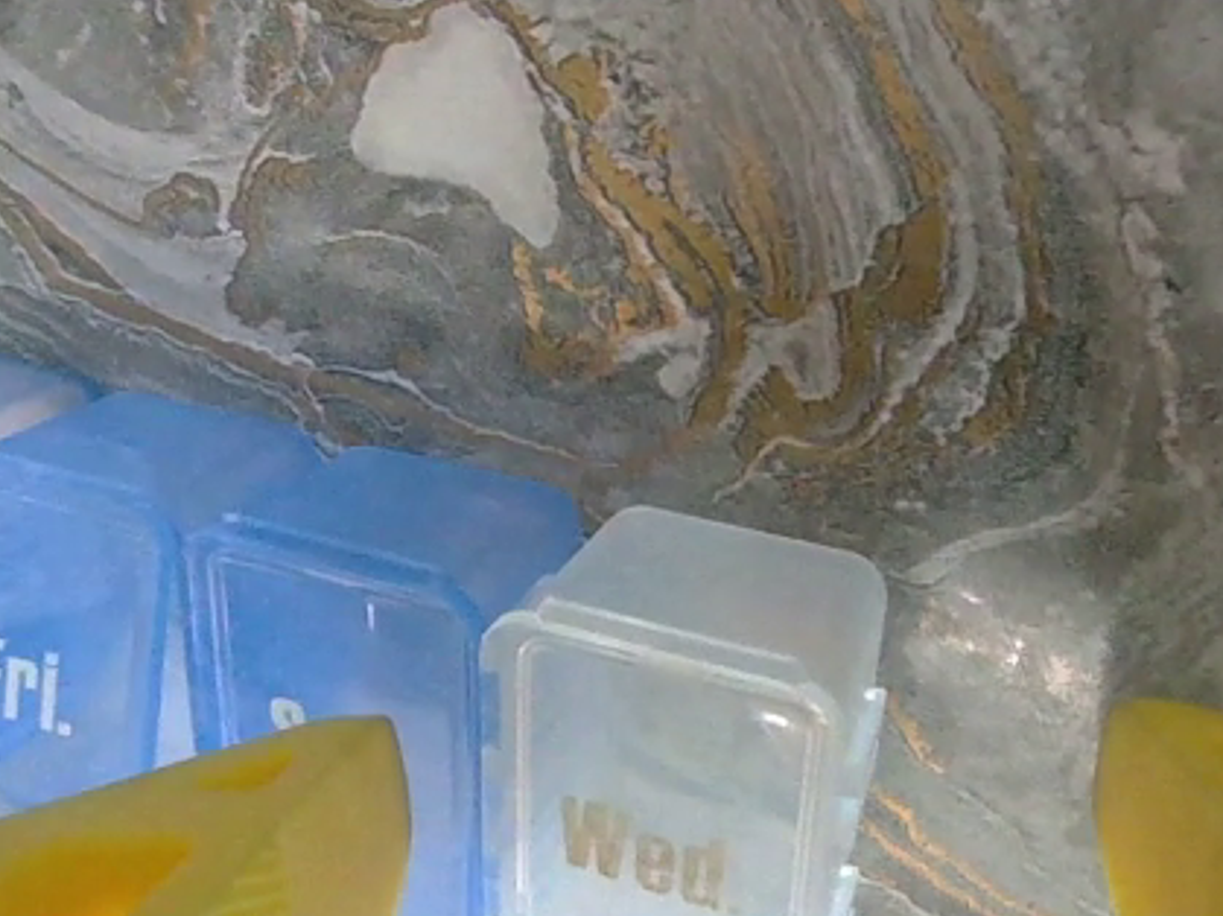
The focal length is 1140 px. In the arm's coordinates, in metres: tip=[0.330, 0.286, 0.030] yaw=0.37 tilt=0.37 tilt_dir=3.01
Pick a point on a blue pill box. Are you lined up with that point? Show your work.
Blue pill box: at (348, 593)
Where the gripper would land: (752, 762)
Offset right in the image ~ -0.032 m
Offset up in the image ~ 0.014 m
Image right, in the arm's axes = (cos(yaw), sin(yaw)) = (cos(0.37), sin(0.37)) = (0.932, 0.362)
Image up, in the arm's axes = (-sin(yaw), cos(yaw)) = (-0.362, 0.932)
Move = offset right * image right + offset up * image up = -0.032 * (0.932, 0.362) + 0.014 * (-0.362, 0.932) = (-0.035, 0.001) m
Target = tip + move = (0.330, 0.286) + (-0.035, 0.001) = (0.295, 0.287) m
Distance to move = sqrt((-0.035)**2 + 0.001**2) = 0.035 m
Lined up (within 0.02 m)? 0.035 >= 0.02, so no
